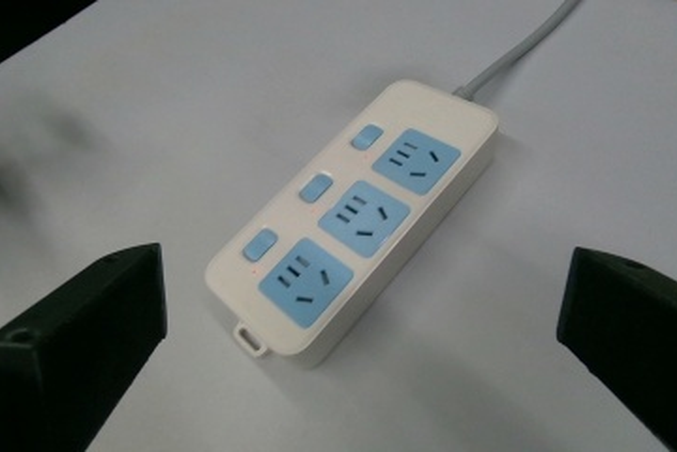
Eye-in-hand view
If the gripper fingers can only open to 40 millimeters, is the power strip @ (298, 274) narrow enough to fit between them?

No.

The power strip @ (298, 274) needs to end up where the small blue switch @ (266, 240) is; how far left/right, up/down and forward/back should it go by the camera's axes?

Left: 17 millimeters / up: 15 millimeters / forward: 14 millimeters.

